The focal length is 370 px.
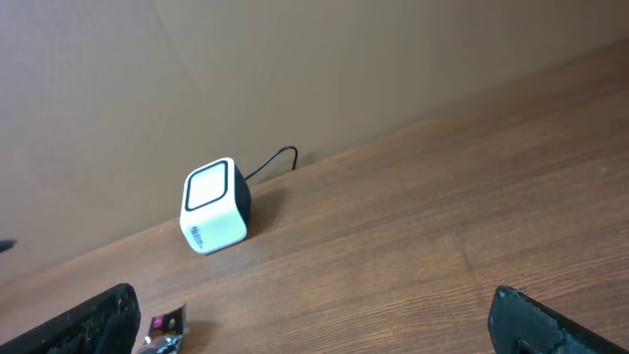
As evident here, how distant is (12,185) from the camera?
0.69 meters

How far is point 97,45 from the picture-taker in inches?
22.61

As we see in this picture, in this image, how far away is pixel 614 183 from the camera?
32.2 centimetres

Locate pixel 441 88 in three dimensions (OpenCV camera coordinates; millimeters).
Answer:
(213, -148, 604)

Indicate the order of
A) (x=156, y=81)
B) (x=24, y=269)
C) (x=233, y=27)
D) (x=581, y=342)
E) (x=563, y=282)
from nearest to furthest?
(x=581, y=342), (x=563, y=282), (x=233, y=27), (x=156, y=81), (x=24, y=269)

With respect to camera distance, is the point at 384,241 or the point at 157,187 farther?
the point at 157,187

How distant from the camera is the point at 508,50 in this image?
1.878ft

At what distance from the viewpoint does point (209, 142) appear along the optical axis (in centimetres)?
65.1

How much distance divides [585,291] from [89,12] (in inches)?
27.50

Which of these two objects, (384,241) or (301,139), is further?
(301,139)

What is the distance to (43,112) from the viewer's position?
62.5cm

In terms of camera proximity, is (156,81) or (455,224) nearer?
(455,224)

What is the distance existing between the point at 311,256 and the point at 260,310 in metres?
0.08

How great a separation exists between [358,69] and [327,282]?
0.36 metres

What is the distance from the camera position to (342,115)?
2.059ft

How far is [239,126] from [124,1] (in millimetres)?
257

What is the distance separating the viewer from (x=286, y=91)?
609 millimetres

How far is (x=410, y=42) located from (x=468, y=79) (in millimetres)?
118

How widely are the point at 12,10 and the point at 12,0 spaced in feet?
0.05

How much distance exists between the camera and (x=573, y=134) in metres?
0.40

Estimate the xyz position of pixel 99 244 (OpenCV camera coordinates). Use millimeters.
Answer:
(-445, 139, 753)

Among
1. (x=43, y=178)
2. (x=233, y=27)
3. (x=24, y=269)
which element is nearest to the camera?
(x=233, y=27)

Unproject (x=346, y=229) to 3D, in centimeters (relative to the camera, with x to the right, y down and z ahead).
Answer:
(3.8, 6.2, 43.5)
